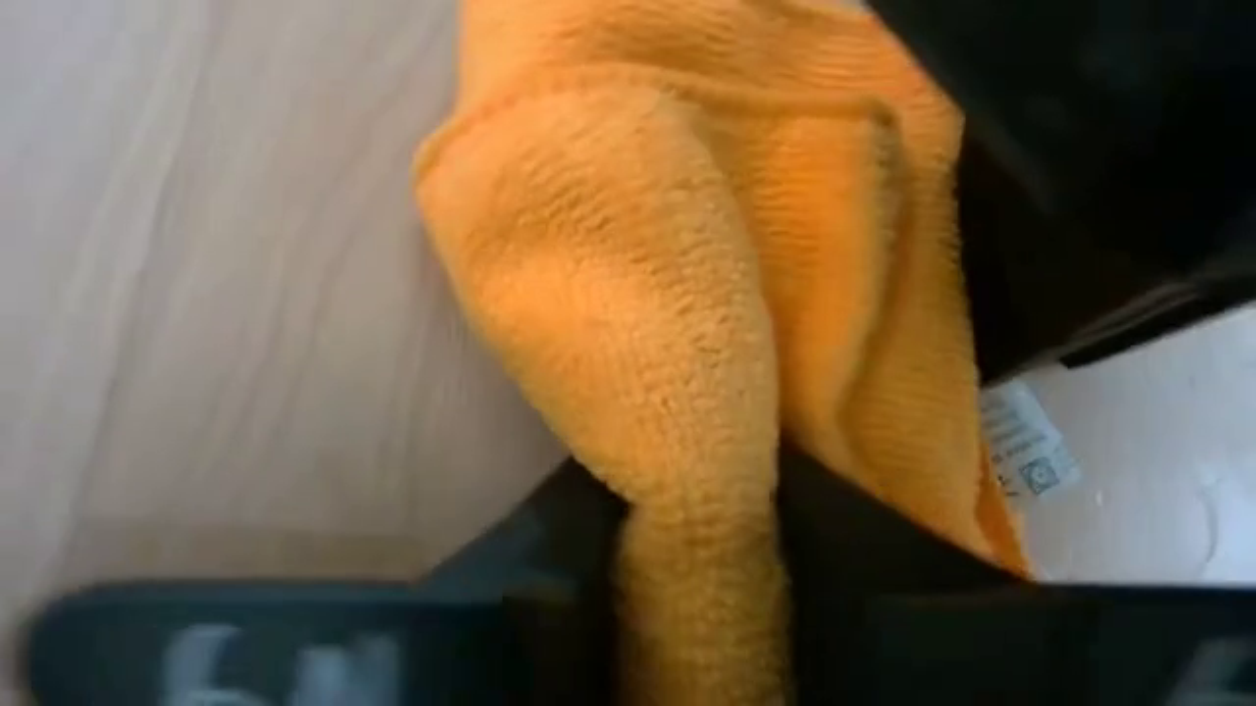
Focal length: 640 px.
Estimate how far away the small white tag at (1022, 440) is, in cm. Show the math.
True size ≈ 2.0 cm
Edges: (998, 387), (1048, 494)
Apparent size = √((1048 - 998)² + (494 - 387)²) = 118 px
Distance from the camera = focal length × true size / apparent size = 640 × 2.0 / 118 = 10.8 cm
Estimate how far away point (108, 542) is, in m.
0.068
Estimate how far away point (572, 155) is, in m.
0.085
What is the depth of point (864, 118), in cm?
10.7
